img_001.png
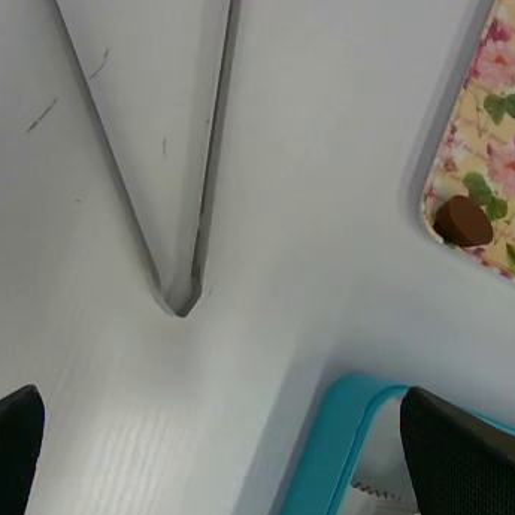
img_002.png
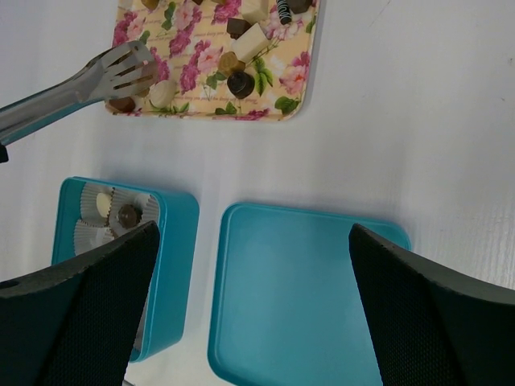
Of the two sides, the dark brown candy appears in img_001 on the right.
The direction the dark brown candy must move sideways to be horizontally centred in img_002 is right.
